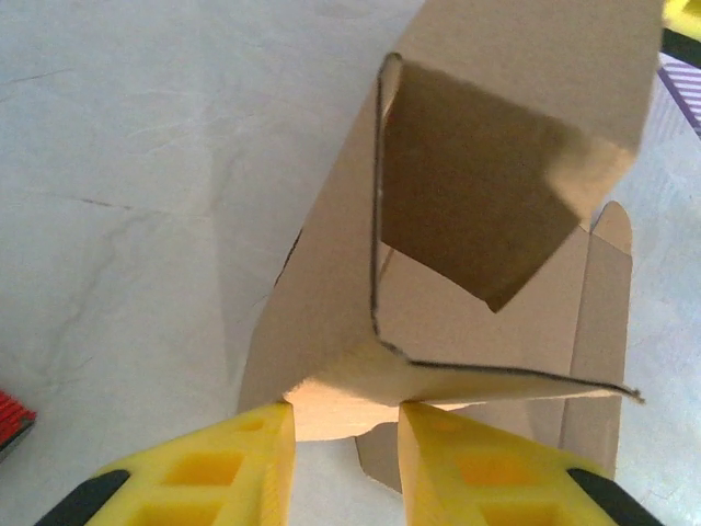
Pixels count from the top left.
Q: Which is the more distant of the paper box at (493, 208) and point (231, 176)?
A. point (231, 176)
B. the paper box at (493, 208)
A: A
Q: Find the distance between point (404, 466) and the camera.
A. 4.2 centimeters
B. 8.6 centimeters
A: B
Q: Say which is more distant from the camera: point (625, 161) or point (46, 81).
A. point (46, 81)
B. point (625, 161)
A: A
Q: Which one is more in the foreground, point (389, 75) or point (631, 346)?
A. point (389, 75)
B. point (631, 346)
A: A
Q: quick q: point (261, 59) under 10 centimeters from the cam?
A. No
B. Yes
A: A
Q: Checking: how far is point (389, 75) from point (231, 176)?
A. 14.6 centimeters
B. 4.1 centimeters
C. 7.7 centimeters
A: A
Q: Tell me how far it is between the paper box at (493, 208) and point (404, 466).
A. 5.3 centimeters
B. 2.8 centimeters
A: A
